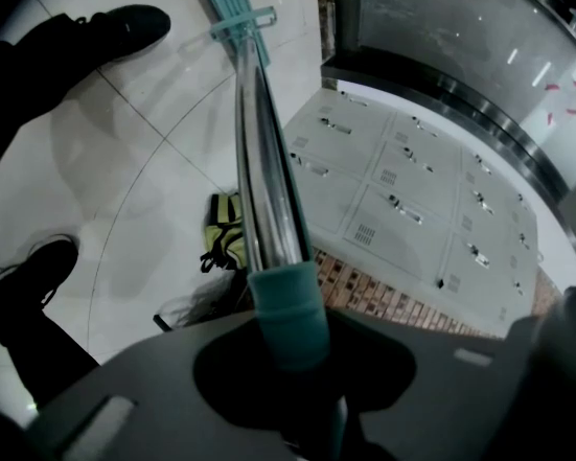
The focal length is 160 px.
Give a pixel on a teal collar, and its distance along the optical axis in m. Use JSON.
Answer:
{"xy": [289, 309], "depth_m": 0.060}

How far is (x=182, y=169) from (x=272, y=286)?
1.707 ft

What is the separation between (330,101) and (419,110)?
1.705 ft

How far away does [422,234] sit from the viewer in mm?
498

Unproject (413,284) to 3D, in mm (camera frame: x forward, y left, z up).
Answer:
(470, -468, -203)

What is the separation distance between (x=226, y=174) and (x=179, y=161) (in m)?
0.206

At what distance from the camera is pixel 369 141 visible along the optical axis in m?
0.645

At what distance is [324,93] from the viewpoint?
79.1 cm

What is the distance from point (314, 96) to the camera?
2.603ft

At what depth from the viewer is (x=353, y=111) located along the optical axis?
714 mm

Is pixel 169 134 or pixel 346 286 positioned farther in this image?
pixel 346 286

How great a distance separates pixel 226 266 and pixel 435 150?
4.069ft

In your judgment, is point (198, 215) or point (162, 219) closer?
point (162, 219)

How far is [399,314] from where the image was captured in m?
0.755

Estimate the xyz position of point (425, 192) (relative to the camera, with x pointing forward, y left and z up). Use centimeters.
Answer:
(53.5, -59.2, 16.9)

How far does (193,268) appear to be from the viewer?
646mm

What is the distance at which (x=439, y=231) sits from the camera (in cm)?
48.5

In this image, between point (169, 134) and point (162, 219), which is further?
point (162, 219)
